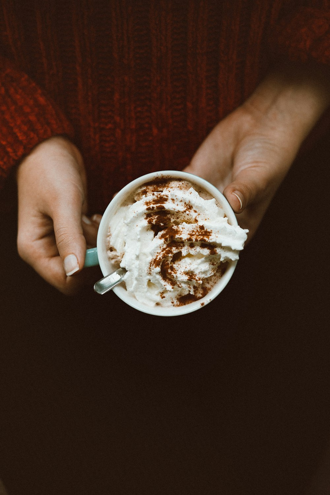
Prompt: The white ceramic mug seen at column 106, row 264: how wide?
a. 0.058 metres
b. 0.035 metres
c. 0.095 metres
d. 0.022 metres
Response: c

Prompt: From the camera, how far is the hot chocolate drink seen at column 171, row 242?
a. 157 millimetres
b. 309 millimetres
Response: b

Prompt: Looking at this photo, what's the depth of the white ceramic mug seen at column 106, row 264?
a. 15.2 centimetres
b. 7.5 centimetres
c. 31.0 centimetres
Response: c

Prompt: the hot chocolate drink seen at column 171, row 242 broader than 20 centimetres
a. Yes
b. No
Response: b

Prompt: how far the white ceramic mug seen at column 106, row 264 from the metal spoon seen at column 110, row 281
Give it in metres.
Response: 0.014 metres.

